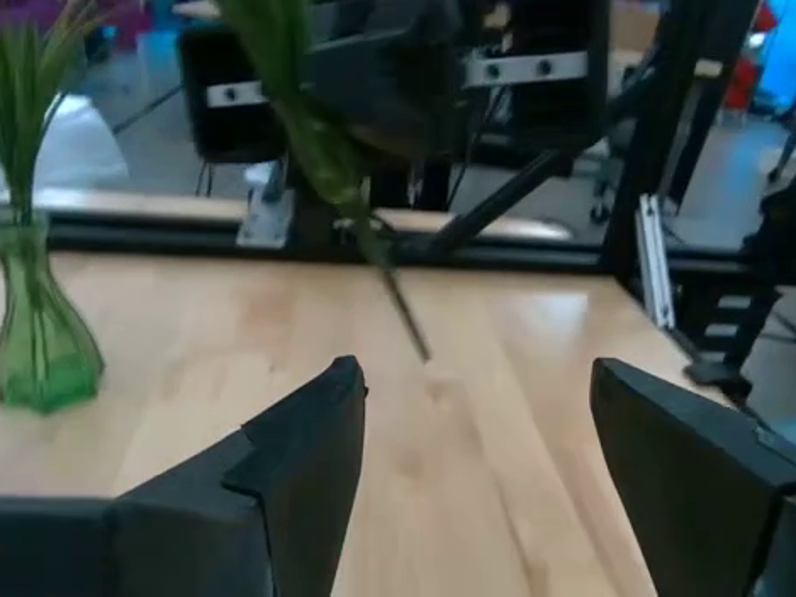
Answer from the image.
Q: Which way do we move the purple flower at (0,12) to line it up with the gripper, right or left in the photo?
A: Right
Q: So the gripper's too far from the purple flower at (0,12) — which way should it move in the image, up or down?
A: Up
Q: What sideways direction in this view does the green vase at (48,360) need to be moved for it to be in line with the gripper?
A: Right
